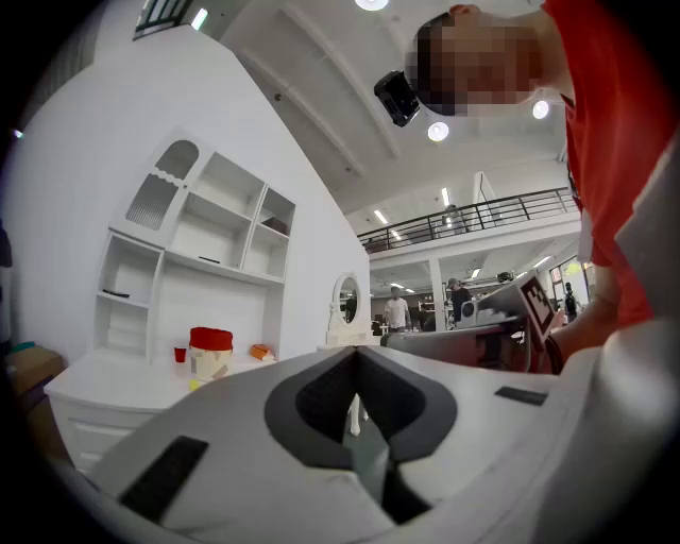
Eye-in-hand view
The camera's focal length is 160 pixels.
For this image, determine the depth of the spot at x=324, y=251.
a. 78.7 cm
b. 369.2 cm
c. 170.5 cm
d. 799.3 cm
c. 170.5 cm
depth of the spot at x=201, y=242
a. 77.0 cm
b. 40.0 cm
a. 77.0 cm
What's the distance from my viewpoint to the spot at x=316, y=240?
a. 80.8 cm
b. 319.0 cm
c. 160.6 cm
c. 160.6 cm
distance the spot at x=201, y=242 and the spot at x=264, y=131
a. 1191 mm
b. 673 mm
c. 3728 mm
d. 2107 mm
a. 1191 mm
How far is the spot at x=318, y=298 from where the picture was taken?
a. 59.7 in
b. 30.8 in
a. 59.7 in
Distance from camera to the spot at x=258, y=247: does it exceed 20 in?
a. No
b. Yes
b. Yes
